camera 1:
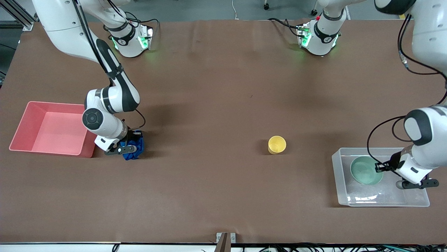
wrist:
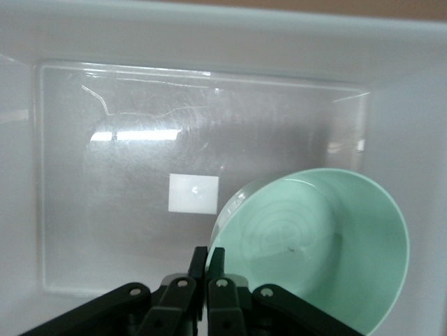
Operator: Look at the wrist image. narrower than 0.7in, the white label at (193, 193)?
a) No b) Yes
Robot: a
